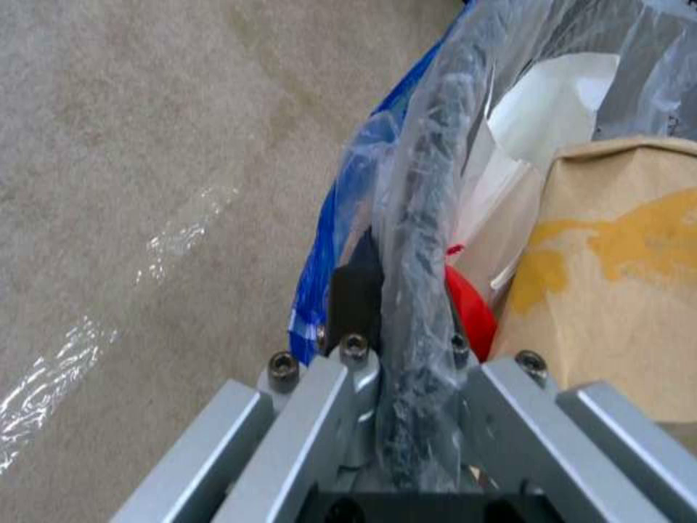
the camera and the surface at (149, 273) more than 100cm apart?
No.

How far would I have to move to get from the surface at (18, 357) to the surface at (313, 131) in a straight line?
About 47.6cm.

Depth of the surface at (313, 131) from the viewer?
About 65.6cm.

